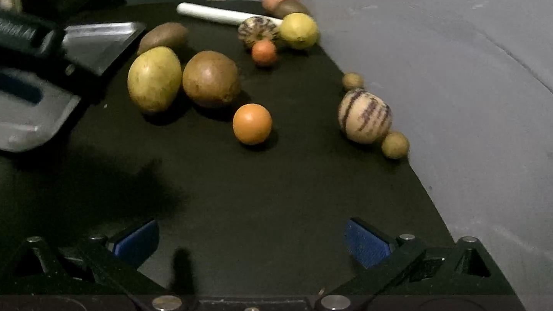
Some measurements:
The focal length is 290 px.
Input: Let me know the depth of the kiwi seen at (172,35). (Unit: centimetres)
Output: 31.7 centimetres
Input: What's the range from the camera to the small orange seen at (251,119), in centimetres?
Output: 23.0 centimetres
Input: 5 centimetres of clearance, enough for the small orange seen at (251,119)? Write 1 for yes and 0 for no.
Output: 1
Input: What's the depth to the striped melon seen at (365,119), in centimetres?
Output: 23.1 centimetres
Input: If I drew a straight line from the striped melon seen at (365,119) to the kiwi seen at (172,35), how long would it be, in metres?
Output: 0.237 metres
